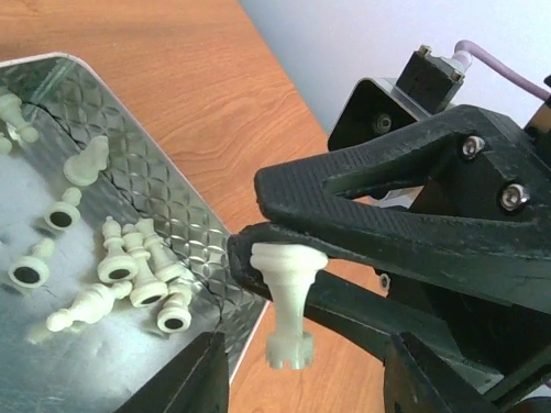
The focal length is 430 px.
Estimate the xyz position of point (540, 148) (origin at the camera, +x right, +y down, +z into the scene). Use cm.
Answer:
(7.6, -1.7, 11.8)

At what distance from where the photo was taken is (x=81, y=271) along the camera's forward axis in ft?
0.73

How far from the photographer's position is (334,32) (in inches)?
22.26

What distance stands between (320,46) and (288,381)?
441 mm

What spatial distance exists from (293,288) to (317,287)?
0.01m

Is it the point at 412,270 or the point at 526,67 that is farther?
the point at 526,67

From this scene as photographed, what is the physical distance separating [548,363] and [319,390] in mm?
238

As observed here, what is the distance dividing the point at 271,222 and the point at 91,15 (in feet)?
0.98

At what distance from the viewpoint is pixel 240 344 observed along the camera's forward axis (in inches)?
8.88

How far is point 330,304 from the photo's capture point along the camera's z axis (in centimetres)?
10.6

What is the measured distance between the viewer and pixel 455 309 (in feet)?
0.41

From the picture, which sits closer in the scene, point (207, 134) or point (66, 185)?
point (66, 185)

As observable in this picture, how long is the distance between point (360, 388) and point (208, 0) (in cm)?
42.3

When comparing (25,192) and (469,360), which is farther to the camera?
(25,192)

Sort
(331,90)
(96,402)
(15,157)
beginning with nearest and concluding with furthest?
1. (96,402)
2. (15,157)
3. (331,90)

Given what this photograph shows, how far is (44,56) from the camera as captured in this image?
20.8 centimetres

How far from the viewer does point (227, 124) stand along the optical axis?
39.2 centimetres

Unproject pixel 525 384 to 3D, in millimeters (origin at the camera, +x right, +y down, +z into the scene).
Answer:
(71, 51, 117)

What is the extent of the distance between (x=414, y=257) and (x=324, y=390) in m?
0.27

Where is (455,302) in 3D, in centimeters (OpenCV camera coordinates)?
(5.4, 2.9, 12.6)

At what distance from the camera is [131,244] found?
0.779 feet

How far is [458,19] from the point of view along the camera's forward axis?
1.655 feet

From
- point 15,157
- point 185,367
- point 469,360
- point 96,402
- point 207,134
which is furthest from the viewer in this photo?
point 207,134
